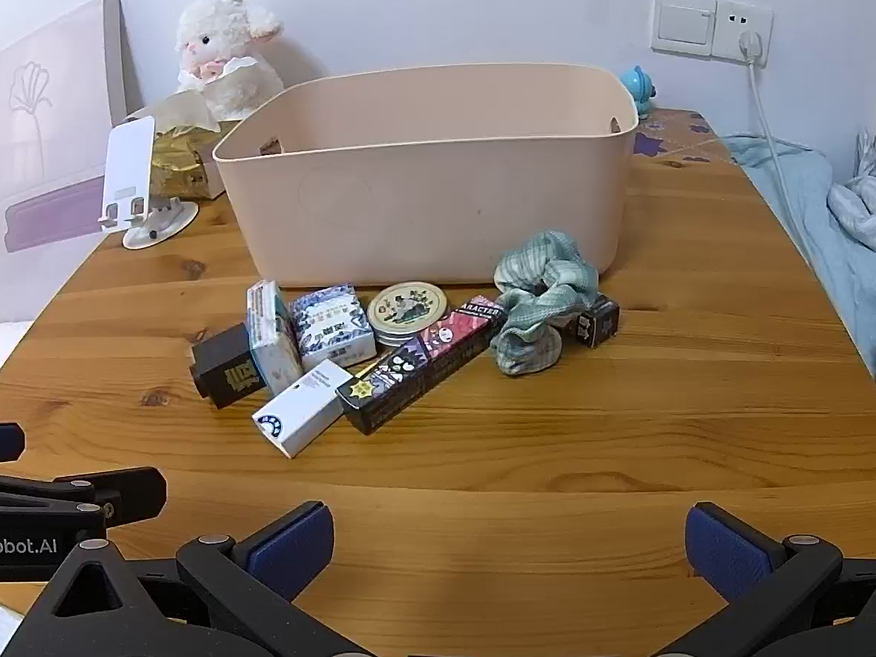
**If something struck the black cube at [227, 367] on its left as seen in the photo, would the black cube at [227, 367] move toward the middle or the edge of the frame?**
the middle

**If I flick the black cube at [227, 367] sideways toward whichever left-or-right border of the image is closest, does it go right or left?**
left

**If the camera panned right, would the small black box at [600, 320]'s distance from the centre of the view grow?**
no

